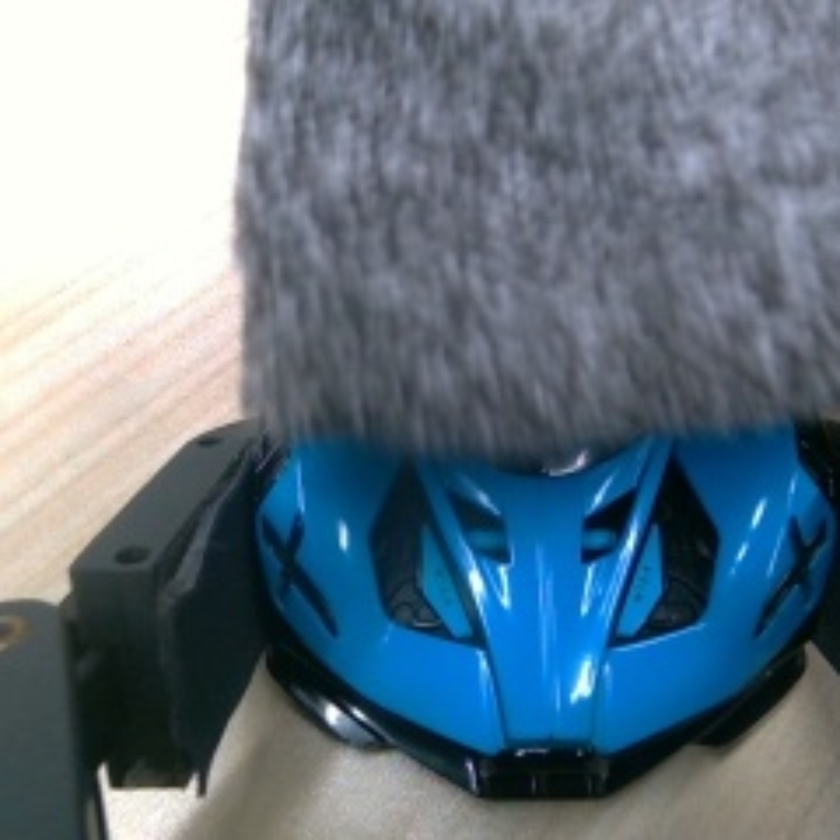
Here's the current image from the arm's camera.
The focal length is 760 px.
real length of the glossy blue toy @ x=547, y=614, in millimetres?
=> About 55 mm.
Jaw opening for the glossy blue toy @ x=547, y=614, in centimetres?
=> About 3.2 cm.
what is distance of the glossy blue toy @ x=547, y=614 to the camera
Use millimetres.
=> About 74 mm.
